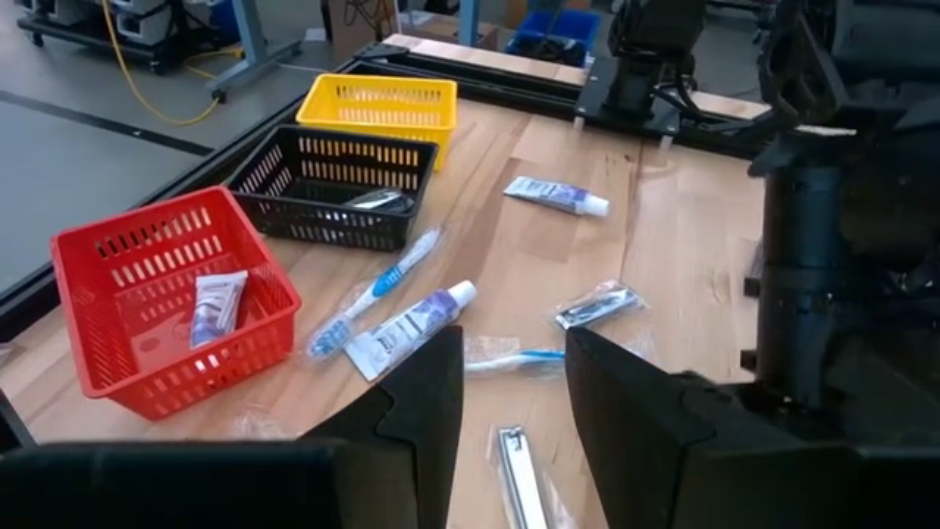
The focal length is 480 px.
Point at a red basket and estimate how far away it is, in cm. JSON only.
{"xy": [128, 259], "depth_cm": 34.0}
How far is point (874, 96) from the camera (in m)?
0.181
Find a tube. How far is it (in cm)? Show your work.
Position in the image: (379, 347)
Opposite edges: (356, 364), (472, 284)
Size in the image = √((472 - 356)² + (364 - 284)²) = 141 px
Actual size ≈ 10.0 cm
Depth = focal length × actual size / size in the image = 480 × 10.0 / 141 = 34.0 cm
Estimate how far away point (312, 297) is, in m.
0.363
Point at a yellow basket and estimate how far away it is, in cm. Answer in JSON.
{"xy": [400, 108], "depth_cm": 54.7}
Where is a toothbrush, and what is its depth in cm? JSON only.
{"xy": [328, 340], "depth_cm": 31.5}
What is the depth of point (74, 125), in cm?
210.6
